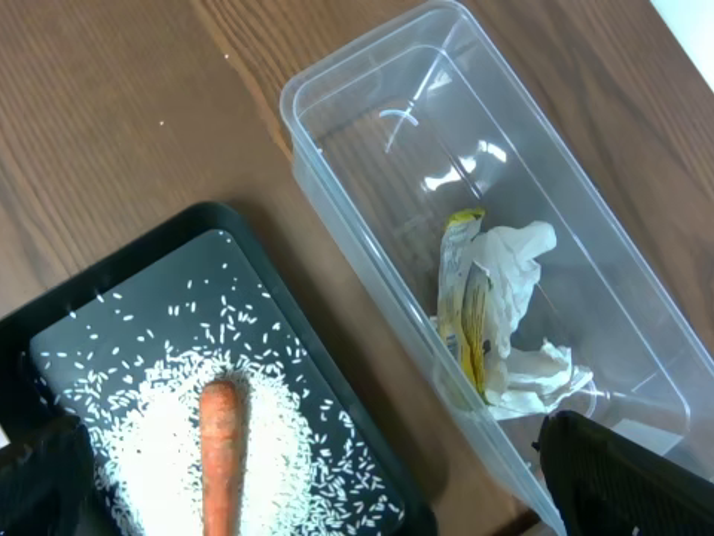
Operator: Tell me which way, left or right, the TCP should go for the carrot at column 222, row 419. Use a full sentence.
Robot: In the photo, the carrot is found to the left of the gripper.
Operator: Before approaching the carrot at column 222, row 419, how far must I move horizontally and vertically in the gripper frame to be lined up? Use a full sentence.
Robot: To line the gripper up with the carrot at column 222, row 419 in its own frame, it should move 0.058 m to the left and 0.153 m down.
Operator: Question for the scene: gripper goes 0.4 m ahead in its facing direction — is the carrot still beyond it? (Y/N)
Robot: N
